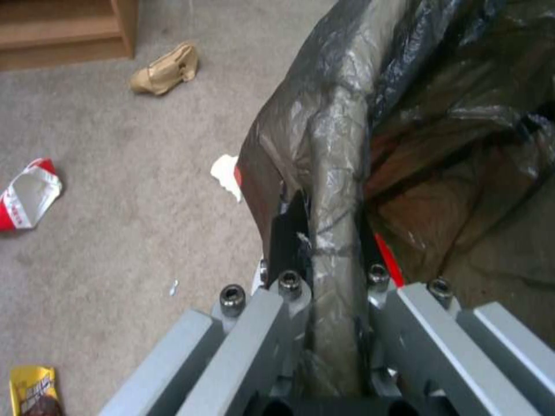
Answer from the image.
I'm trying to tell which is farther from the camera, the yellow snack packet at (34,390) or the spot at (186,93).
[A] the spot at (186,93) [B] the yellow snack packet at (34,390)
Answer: [A] the spot at (186,93)
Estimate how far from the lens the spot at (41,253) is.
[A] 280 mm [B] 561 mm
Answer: [B] 561 mm
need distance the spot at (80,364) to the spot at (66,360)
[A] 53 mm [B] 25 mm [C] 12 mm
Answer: [B] 25 mm
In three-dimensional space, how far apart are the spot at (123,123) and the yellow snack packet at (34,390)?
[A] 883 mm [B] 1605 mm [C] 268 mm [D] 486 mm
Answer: [D] 486 mm
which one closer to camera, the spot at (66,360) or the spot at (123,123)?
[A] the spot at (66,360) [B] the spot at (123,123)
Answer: [A] the spot at (66,360)
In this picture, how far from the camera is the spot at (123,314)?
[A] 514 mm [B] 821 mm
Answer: [A] 514 mm
